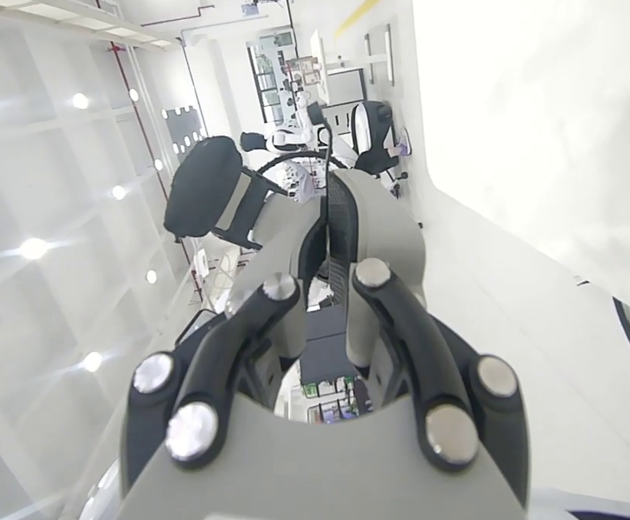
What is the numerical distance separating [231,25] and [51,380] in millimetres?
6698

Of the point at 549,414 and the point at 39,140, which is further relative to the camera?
the point at 39,140

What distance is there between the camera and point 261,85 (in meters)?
6.63

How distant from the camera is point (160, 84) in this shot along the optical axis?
6.90m

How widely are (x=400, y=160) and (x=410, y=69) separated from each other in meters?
0.85

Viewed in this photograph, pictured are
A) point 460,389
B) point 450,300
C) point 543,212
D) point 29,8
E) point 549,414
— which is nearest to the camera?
point 460,389

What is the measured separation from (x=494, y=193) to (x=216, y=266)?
8105 millimetres

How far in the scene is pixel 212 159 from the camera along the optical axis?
7.39 inches

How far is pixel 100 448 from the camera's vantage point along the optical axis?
5513 mm

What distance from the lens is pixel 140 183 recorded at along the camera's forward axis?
684.8 cm

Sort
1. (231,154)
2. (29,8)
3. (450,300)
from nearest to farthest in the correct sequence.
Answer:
1. (231,154)
2. (450,300)
3. (29,8)

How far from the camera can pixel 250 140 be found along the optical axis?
2932 millimetres

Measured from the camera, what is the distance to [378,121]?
268.3 cm

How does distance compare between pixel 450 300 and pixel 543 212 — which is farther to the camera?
pixel 450 300

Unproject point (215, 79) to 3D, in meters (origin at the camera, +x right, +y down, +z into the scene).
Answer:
(-2.158, -3.908, 6.787)

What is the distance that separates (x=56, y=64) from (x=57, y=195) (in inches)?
85.36

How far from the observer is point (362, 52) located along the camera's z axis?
10.149 ft

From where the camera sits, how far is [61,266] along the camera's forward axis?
5.09 meters

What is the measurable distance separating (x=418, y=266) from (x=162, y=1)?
8434mm

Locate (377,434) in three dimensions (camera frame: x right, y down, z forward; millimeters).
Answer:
(11, 29, 66)

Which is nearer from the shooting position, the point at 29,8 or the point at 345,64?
the point at 345,64

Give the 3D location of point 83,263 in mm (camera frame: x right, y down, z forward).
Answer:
(-3523, -20, 5461)

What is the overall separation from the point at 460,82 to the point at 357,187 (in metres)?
0.46
